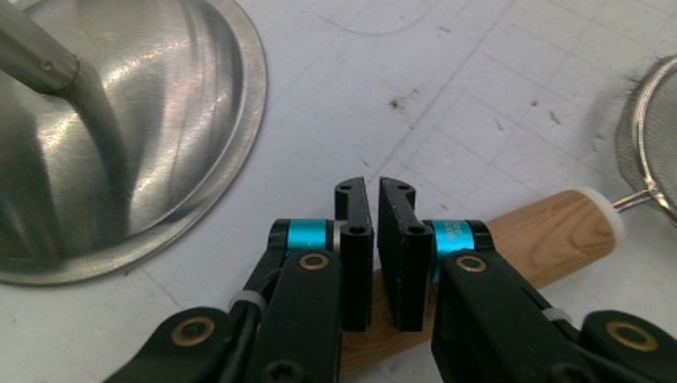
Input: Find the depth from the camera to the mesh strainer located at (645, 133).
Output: 12.5 cm
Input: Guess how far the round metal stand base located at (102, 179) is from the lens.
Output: 12.6 cm
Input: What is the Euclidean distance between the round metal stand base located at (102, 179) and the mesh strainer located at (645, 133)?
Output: 19.9 cm
